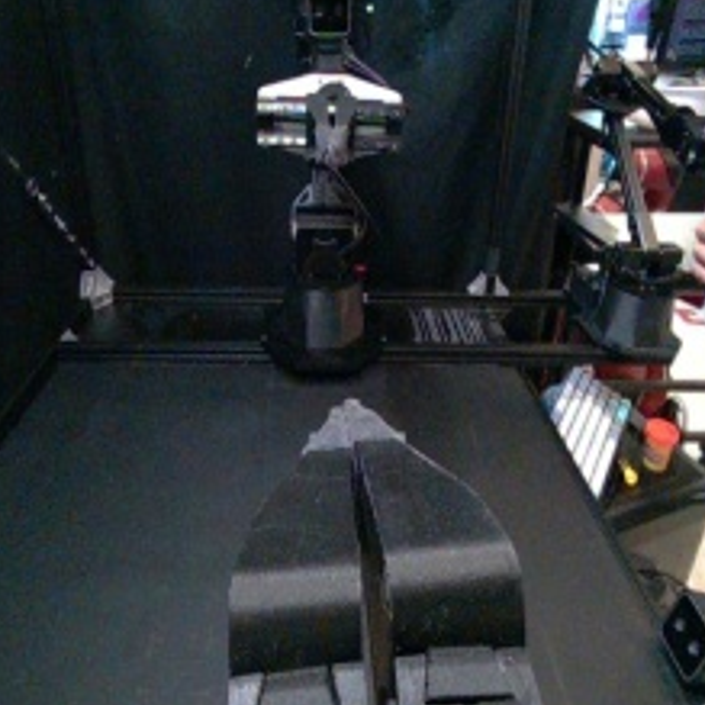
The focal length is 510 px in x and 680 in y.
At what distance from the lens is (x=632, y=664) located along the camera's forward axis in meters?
0.487

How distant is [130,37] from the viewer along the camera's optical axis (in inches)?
37.07

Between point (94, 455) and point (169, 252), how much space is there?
1.648 ft

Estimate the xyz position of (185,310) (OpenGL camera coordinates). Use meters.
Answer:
(-0.336, 0.063, -1.000)

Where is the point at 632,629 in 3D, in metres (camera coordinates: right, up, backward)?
(0.283, -0.210, -0.516)

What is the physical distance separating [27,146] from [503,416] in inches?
33.18

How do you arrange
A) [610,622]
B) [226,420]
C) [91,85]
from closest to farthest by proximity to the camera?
[610,622]
[226,420]
[91,85]

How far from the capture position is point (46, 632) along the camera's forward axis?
47.8 centimetres

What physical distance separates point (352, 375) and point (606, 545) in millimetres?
406

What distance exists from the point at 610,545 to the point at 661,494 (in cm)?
35.2

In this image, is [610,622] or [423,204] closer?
[610,622]

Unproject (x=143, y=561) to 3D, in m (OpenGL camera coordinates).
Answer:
(-0.231, -0.173, -0.545)

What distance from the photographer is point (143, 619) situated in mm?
494

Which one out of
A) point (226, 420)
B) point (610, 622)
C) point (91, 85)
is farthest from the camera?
point (91, 85)

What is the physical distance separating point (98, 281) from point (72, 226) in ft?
0.301

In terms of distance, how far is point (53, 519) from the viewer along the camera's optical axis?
58.3 cm

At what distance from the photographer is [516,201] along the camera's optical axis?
3.495ft

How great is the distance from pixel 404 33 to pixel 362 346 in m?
0.474

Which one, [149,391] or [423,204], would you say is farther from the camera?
[423,204]

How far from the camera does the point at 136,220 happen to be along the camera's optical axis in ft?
3.475

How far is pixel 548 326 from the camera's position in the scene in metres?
1.045

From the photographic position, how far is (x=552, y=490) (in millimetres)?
659
